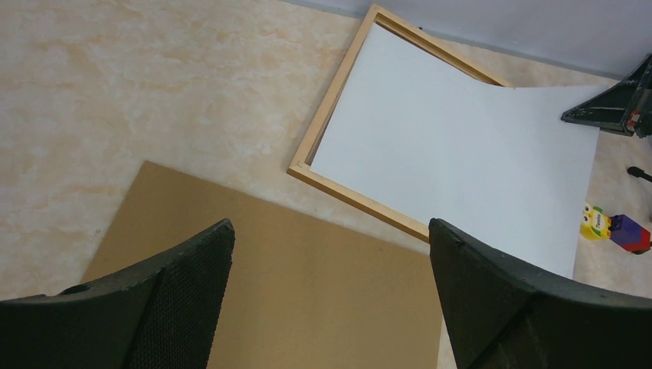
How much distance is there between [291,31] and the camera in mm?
505

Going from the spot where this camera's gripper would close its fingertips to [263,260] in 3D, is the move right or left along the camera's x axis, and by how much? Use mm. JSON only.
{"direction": "left", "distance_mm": 79}

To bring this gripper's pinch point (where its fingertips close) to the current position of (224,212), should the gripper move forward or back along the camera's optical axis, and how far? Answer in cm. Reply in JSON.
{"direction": "forward", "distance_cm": 24.0}

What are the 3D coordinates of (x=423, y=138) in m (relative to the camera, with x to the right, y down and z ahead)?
(0.141, -0.070, 0.510)

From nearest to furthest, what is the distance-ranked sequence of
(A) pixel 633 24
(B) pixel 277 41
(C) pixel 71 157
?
(C) pixel 71 157, (B) pixel 277 41, (A) pixel 633 24

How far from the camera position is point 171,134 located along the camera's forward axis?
40.2 centimetres

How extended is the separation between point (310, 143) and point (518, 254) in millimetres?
351

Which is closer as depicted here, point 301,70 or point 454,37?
point 301,70

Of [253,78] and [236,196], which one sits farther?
[253,78]

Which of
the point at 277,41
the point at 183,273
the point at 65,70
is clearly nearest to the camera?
the point at 183,273

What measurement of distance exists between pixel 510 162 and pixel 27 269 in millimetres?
646

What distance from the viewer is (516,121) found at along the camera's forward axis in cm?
57.1

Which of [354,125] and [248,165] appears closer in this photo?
[248,165]

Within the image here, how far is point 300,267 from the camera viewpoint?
1.291 feet

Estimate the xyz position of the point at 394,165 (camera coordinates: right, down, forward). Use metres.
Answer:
(0.091, -0.027, 0.479)

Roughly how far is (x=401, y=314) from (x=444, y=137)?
27.7cm

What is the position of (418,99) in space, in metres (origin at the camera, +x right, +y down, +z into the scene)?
(0.140, -0.136, 0.533)

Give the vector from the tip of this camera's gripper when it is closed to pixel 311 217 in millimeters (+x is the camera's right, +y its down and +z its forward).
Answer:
(-25, 23, 268)

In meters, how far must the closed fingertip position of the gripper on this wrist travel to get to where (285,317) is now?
0.262

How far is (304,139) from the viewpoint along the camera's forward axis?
431 mm

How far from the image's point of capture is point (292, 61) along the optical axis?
0.489 meters

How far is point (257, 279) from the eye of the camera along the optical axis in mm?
376

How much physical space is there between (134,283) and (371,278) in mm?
364

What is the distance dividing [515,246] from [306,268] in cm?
32.2

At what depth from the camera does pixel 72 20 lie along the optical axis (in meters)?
0.413

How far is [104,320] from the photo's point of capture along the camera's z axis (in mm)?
63

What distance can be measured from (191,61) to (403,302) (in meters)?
0.418
